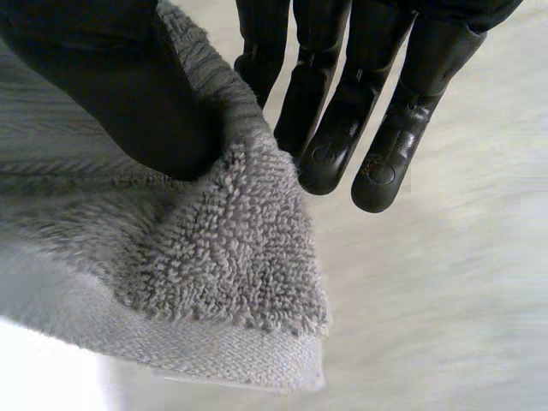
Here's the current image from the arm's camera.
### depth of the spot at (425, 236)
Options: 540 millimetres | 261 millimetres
540 millimetres

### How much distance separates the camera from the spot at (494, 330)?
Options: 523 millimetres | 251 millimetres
523 millimetres

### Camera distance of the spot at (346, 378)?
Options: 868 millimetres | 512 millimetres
512 millimetres

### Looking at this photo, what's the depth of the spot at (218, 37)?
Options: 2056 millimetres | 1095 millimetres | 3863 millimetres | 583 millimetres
583 millimetres

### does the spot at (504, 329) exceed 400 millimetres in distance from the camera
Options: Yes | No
Yes

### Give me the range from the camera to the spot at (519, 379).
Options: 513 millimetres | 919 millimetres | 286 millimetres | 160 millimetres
513 millimetres

